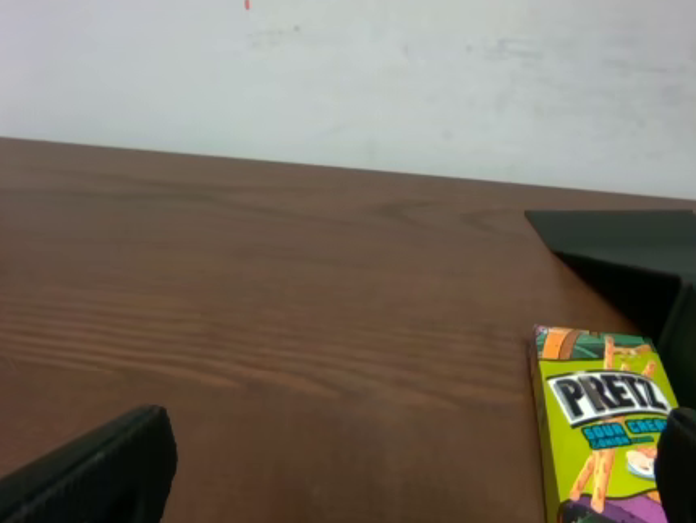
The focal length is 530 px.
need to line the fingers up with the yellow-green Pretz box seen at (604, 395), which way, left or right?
right

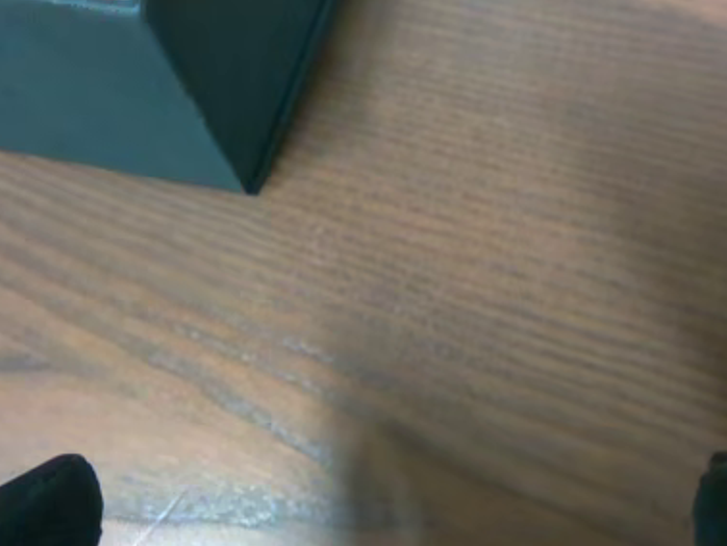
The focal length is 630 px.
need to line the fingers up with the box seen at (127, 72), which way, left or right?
left

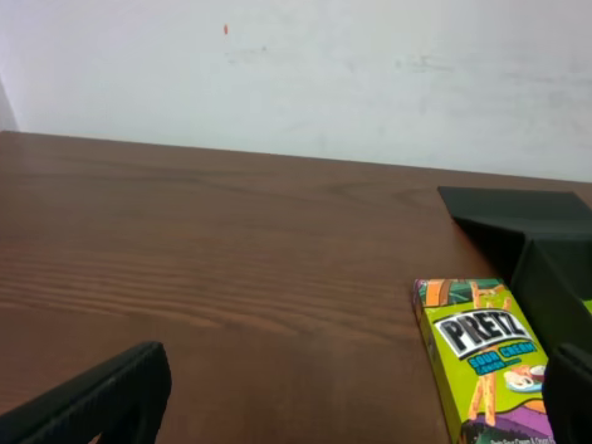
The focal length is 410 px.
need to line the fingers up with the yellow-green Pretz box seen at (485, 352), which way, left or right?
right

